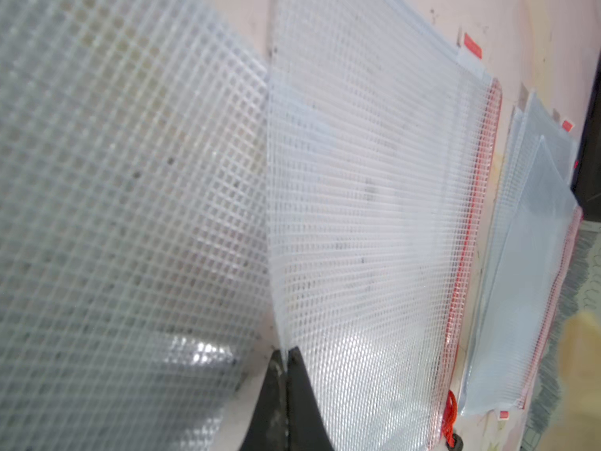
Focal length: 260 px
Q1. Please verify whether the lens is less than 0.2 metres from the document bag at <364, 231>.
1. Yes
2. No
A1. 1

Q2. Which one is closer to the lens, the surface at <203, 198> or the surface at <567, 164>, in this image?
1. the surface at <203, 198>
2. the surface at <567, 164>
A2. 1

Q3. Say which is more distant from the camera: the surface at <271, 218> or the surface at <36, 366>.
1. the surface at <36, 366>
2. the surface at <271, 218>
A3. 2

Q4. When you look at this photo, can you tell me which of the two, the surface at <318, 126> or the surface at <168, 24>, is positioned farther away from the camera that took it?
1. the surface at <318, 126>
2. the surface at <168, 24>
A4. 1

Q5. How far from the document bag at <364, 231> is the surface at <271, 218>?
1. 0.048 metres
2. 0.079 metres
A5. 1

